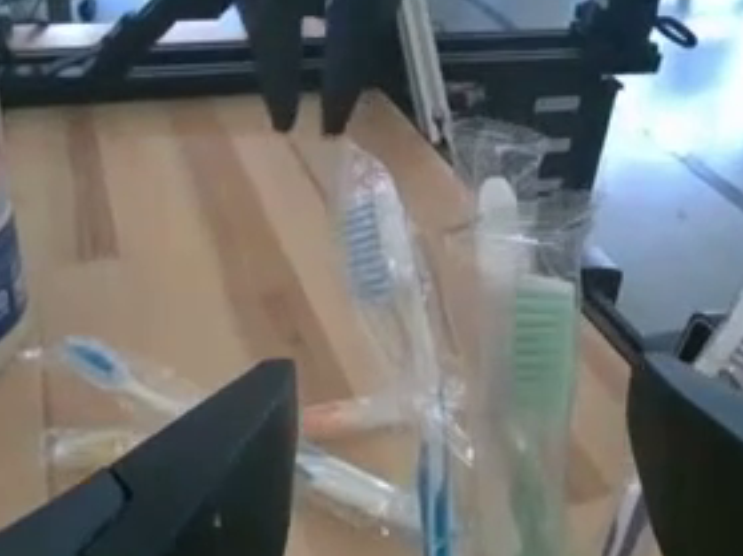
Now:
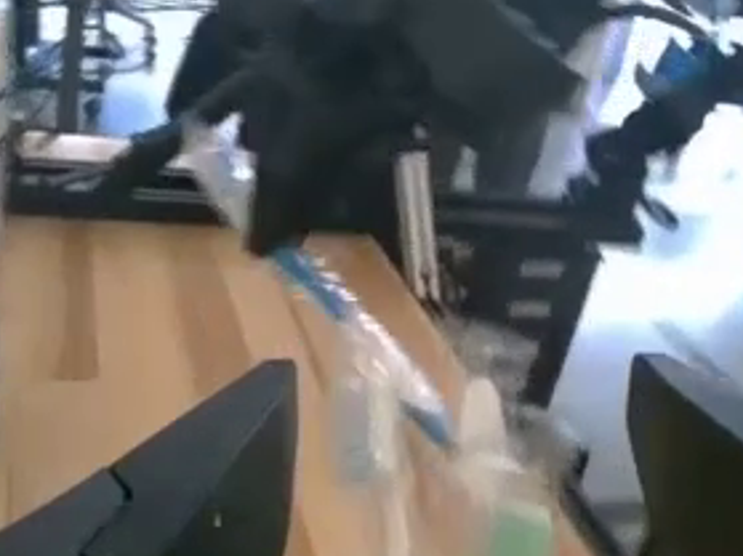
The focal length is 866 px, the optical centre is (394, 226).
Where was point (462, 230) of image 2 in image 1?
[471, 71]
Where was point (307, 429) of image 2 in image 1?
[338, 281]
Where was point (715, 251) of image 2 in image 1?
[735, 77]
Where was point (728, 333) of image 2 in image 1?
out of view
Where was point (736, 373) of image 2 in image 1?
out of view
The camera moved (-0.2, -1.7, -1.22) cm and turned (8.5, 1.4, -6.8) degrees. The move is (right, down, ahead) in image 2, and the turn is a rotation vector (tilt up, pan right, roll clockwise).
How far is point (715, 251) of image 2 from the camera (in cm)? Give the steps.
In image 1: (735, 77)
Lens distortion: small
With the camera's turn undone = (735, 77) rotated by (-8.5, -1.4, 6.8) degrees = (715, 247)
Disparity in y = 247 - 251 = -4 px, too small to triangulate
Estimated depth ≈ 345.0 cm
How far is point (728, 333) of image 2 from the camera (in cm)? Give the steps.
In image 1: out of view, so can't triangulate
Estimated depth ≈ 277.6 cm
